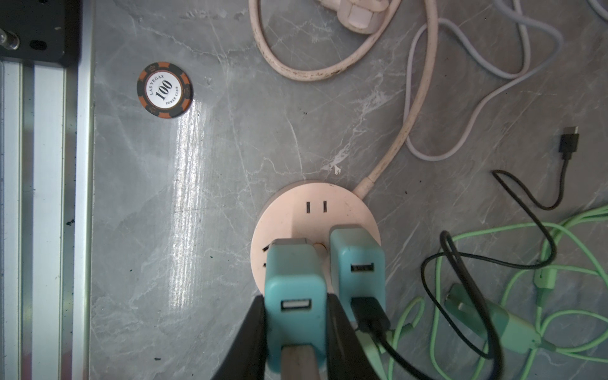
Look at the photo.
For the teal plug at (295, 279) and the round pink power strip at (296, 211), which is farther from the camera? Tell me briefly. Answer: Farther: the round pink power strip
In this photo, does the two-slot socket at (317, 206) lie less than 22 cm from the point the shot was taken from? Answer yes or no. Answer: Yes
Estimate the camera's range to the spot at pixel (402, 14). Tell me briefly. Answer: Estimated at 18 cm.
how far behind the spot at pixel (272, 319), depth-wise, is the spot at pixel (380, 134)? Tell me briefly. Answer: 11 cm, approximately.
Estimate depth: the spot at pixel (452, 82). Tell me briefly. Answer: Depth: 19 cm.
